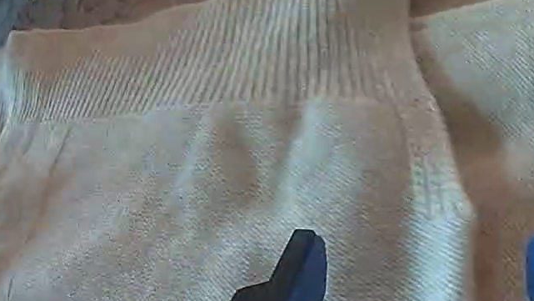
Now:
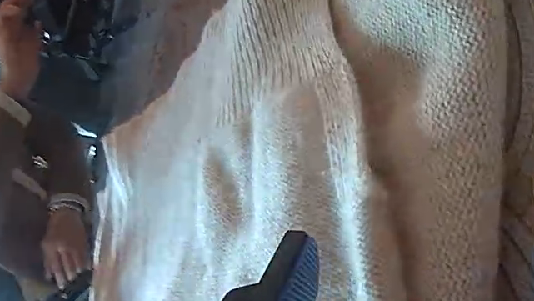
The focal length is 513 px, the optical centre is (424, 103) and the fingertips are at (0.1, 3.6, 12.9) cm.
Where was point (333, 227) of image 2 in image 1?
[404, 238]
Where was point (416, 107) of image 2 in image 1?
[498, 163]
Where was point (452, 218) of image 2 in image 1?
[523, 257]
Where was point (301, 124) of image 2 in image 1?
[375, 136]
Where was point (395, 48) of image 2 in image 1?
[480, 109]
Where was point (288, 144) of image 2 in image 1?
[367, 148]
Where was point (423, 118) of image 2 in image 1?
[509, 175]
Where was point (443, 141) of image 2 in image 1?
[528, 198]
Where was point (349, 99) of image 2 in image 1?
[440, 135]
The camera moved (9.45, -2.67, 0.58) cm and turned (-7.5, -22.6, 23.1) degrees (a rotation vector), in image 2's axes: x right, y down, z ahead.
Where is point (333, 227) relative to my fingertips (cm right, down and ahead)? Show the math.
Match in image 1: (404, 238)
Lens distortion: small
Corrected for the turn = (404, 238) rotated by (7.5, 22.6, -23.1) degrees = (653, 132)
Disparity in x = 653 - 333 = 320 px
Pixels from centre = 653 - 424 = 229 px
Depth = (focal length * move right - pixels from centre * move ahead) / disparity = (513 * 9.45 - 229 * 0.58) / 320 = (4847.85 - 132.82) / 320 = 4715.03 / 320 = 14.7 cm
Right of the camera = (x - centre x) * depth / focal length = (333 - 424) * 14.7 / 513 = -2.6 cm
Down from the camera = (y - centre y) * depth / focal length = (227 - 103) * 14.7 / 513 = 3.6 cm
Offset = (right, down, depth) - fingertips = (-2.6, 3.6, 14.7) - (0.1, 3.6, 12.9) = (-2.7, 0.0, 1.8) cm
If I closed now, would that point be between the fingertips? no
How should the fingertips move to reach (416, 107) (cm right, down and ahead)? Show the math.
Match in image 1: (498, 163)
Lens distortion: small
Corrected for the turn = (498, 163) rotated by (7.5, 22.6, -23.1) degrees = (731, 17)
Disparity in x = 731 - 416 = 315 px
Pixels from centre = 731 - 424 = 307 px
Depth = (focal length * move right - pixels from centre * move ahead) / disparity = (513 * 9.45 - 307 * 0.58) / 315 = (4847.85 - 178.06) / 315 = 4669.79 / 315 = 14.8 cm
Right of the camera = (x - centre x) * depth / focal length = (416 - 424) * 14.8 / 513 = -0.2 cm
Down from the camera = (y - centre y) * depth / focal length = (107 - 103) * 14.8 / 513 = 0.1 cm
Offset = (right, down, depth) - fingertips = (-0.2, 0.1, 14.8) - (0.1, 3.6, 12.9) = (-0.3, -3.5, 1.9) cm
If I closed now, would that point be between the fingertips? no
